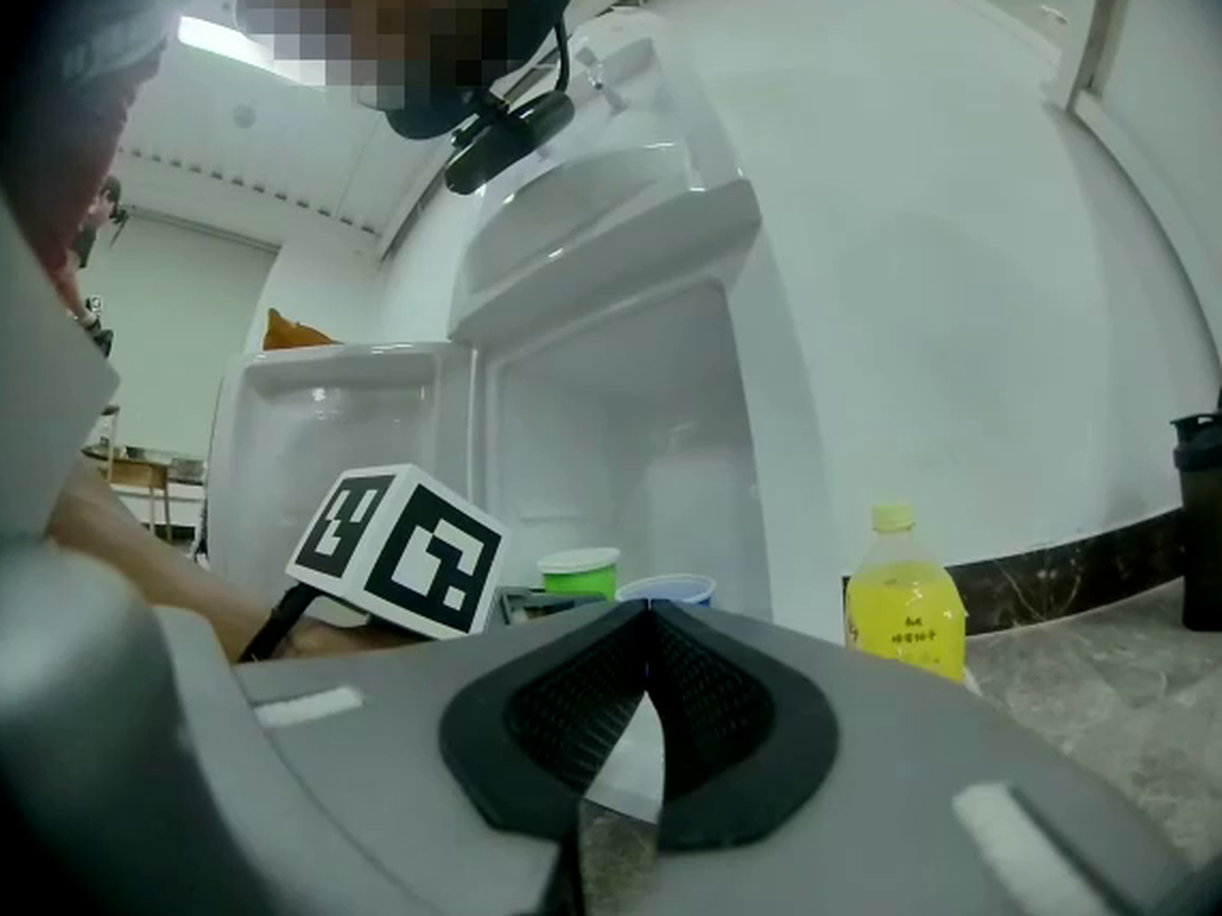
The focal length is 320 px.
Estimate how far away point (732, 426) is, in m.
0.329
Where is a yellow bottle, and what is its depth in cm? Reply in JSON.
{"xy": [906, 615], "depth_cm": 14.7}
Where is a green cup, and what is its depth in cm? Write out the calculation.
Position in the image: (583, 570)
Endpoints: (542, 574), (615, 574)
Size in the image = 615 - 542 = 73 px
Physical size: about 5.9 cm
Distance from the camera = focal length * physical size / size in the image = 320 * 5.9 / 73 = 25.9 cm
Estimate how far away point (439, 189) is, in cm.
189.8
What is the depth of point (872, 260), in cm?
34.5
